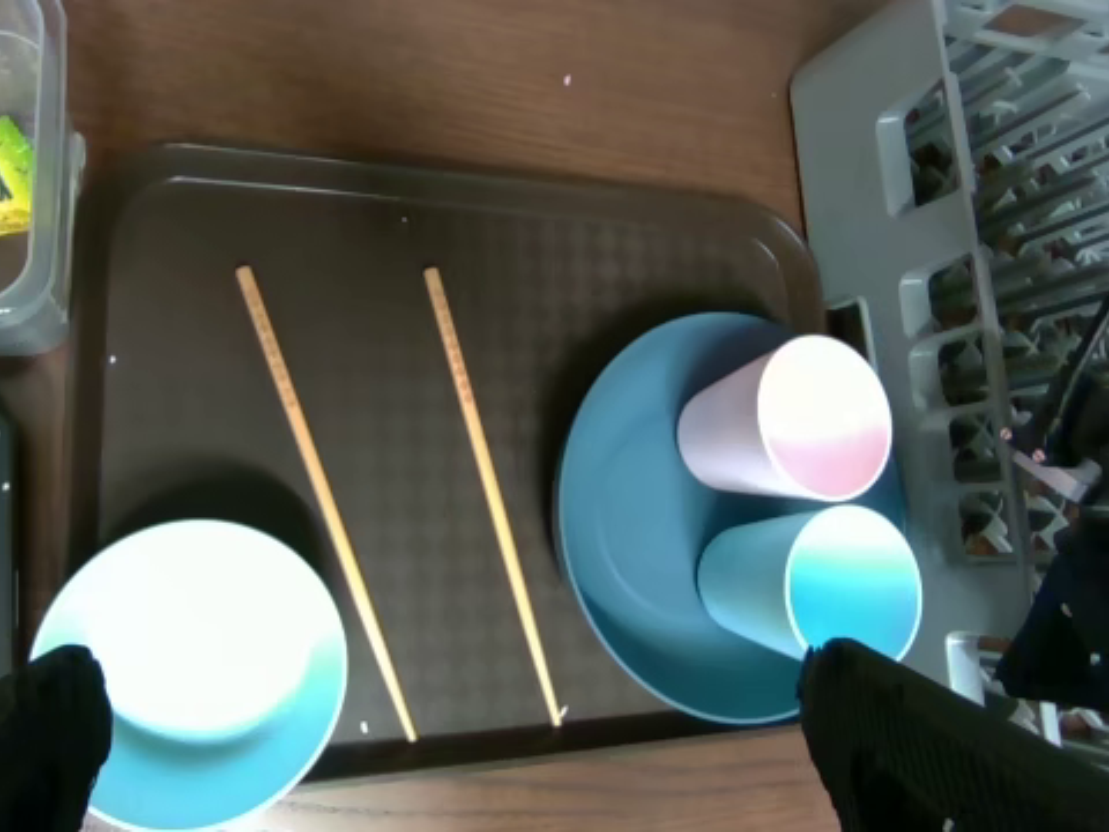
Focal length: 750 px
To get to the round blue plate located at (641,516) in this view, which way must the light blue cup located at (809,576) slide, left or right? left
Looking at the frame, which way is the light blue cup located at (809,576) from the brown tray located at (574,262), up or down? down
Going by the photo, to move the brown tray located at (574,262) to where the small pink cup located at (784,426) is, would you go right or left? right
